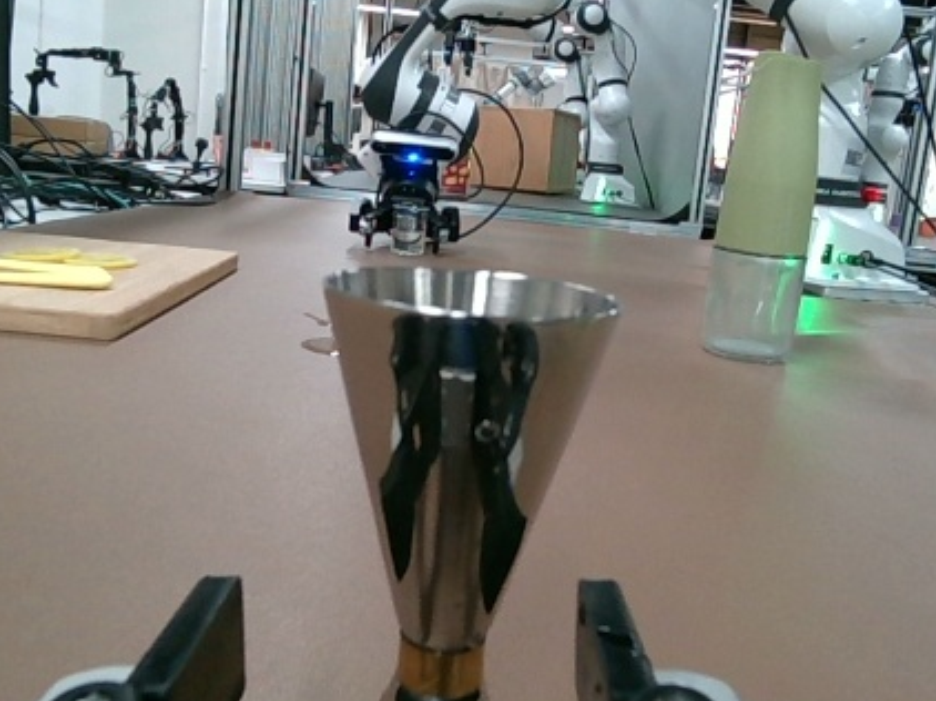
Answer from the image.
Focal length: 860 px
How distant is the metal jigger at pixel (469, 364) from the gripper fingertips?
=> ~68 mm
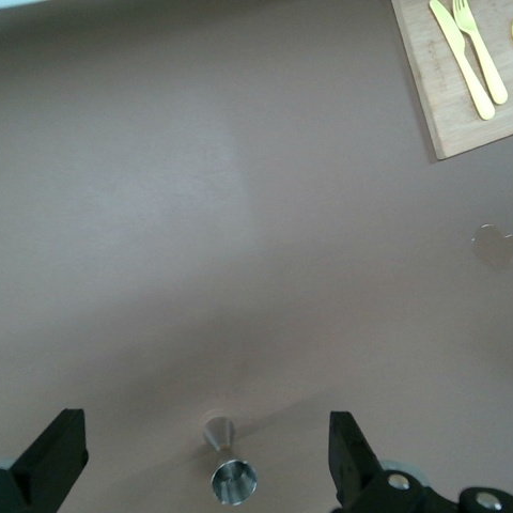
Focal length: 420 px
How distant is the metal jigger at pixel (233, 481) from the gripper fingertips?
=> ~325 mm
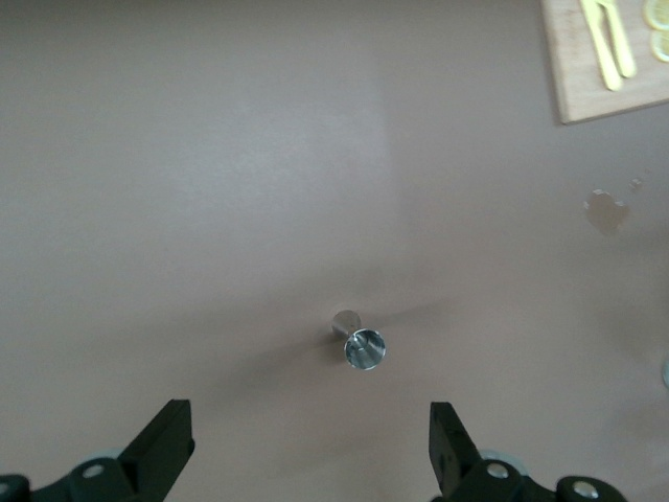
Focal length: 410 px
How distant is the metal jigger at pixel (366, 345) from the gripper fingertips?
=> ~307 mm
